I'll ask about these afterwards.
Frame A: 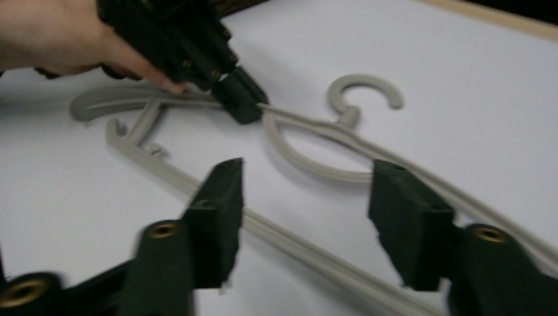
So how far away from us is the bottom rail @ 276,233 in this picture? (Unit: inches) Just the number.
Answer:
6.9
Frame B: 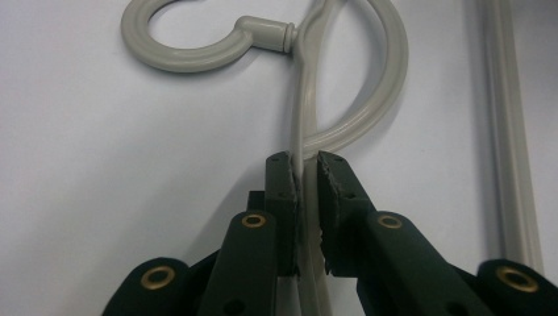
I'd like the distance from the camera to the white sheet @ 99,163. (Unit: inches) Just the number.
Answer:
4.4
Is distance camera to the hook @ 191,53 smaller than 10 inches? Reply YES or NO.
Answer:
YES
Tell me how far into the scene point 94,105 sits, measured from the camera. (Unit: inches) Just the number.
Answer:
4.8
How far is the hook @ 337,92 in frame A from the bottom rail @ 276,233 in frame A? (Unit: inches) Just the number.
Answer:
5.6
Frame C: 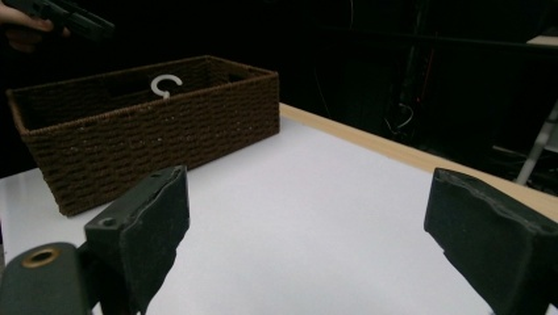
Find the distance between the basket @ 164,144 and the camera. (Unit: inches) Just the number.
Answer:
16.5
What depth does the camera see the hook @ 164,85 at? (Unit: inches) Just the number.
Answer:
24.8
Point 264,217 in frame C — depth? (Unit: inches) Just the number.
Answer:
14.5
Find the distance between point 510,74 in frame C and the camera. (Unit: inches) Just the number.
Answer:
45.7
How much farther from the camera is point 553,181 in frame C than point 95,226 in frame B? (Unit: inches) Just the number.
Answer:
55.3
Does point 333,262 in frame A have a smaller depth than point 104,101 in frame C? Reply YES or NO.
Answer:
YES
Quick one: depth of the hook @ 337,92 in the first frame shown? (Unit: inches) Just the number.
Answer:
10.0
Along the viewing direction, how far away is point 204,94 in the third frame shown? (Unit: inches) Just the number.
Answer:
17.2
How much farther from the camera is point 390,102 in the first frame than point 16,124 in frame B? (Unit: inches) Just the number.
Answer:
5.3
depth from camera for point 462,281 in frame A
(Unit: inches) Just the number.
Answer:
2.6
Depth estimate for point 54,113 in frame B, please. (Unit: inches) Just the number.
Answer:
4.6
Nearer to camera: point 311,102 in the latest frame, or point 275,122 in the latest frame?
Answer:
point 275,122 in the latest frame
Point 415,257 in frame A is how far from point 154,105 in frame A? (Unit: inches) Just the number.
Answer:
9.6
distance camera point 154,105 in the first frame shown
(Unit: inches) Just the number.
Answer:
10.1
